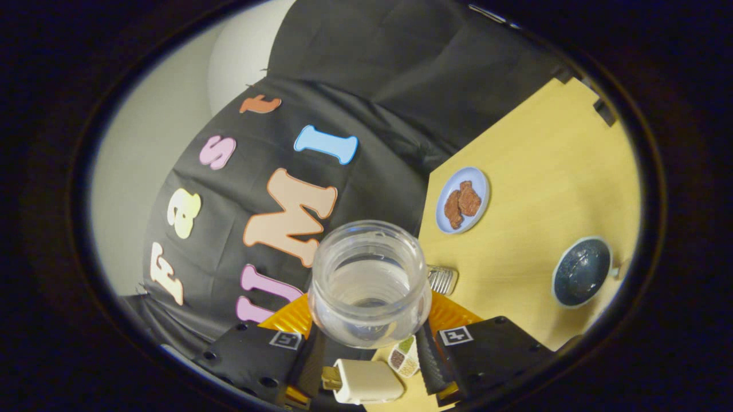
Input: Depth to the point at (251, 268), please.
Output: Around 61.2 centimeters.
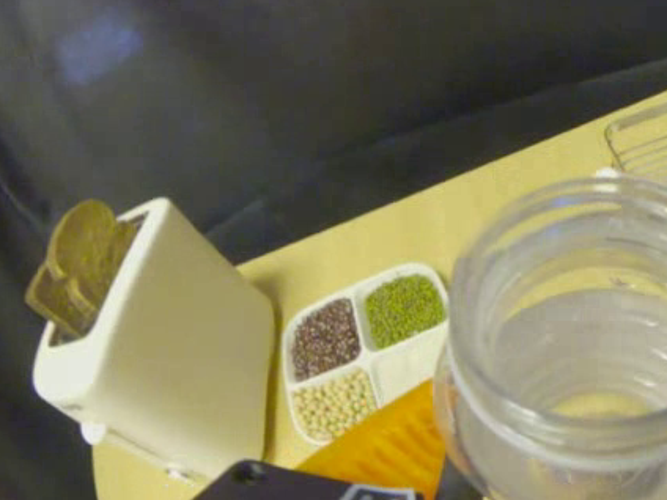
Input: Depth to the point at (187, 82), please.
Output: Around 61.3 centimeters.
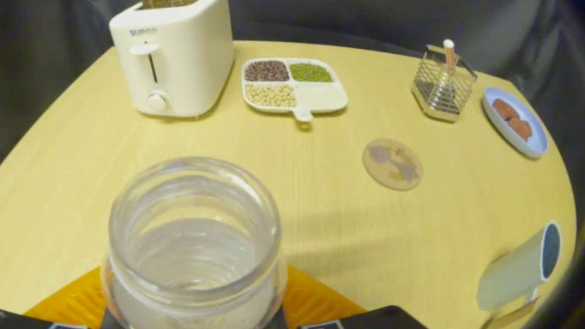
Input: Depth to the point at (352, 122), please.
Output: Around 40.2 centimeters.
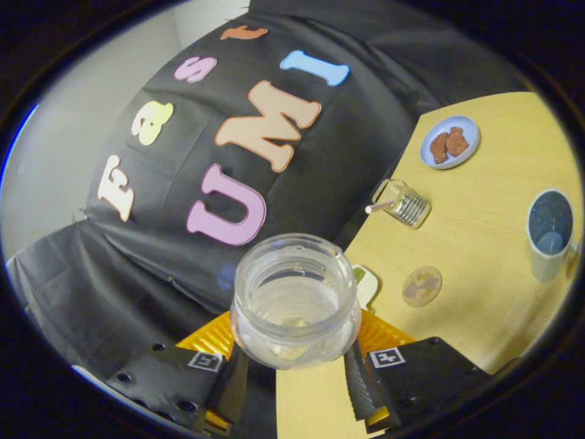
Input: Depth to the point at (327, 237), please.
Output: Around 79.3 centimeters.
